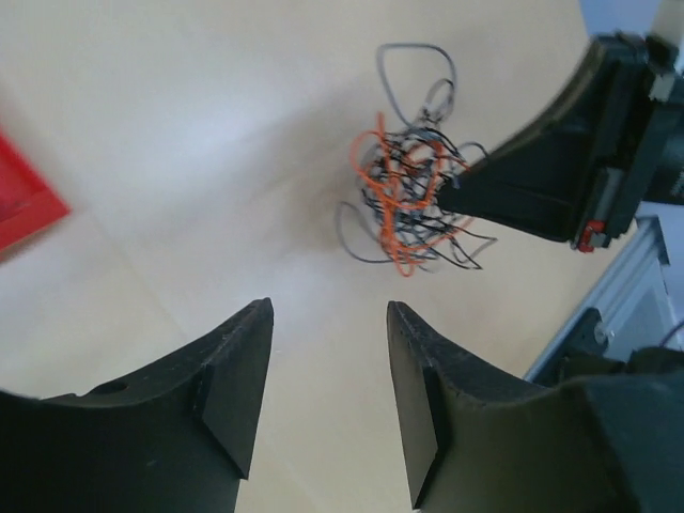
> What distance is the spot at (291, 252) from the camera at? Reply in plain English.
It's 12.3 inches away.
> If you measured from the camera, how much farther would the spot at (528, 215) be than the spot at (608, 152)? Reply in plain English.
Depth difference is 1.6 inches.
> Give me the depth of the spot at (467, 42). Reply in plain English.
About 16.1 inches from the camera.
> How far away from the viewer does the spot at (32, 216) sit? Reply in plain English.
I'd say 7.4 inches.
